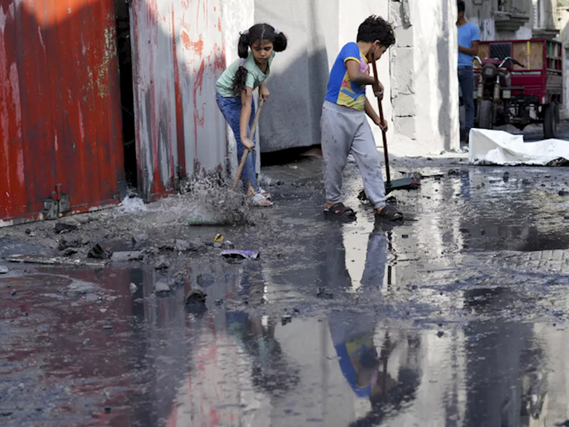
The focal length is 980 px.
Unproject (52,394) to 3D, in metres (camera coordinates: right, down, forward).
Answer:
(-0.76, 0.59, 3.21)

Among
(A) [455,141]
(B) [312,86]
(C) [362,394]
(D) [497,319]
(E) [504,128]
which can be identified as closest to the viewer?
(C) [362,394]

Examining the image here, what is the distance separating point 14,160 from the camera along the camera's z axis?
6644 mm

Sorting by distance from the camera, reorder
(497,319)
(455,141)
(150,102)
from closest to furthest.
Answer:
(497,319) → (150,102) → (455,141)

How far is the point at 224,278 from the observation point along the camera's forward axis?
5.16 m

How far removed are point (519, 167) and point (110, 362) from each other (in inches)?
351

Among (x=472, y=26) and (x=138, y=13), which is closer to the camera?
(x=138, y=13)

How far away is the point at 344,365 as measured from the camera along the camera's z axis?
3467 millimetres

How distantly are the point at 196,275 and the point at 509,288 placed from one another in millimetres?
1659

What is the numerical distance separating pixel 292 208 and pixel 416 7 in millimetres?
6663

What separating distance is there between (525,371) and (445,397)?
0.39m

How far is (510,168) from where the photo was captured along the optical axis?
1155cm

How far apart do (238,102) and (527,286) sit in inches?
161

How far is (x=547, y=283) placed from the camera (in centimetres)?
472

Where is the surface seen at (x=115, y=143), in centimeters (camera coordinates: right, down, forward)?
(-135, -56, 785)

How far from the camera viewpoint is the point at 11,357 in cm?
365

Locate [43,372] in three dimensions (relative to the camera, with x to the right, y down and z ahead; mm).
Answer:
(-852, 561, 3457)

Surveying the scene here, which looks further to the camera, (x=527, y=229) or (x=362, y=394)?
(x=527, y=229)

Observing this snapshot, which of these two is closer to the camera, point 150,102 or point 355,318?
point 355,318

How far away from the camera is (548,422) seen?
9.36 ft

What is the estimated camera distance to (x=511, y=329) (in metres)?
3.86

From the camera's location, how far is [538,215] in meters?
7.45

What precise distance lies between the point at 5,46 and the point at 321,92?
613 centimetres
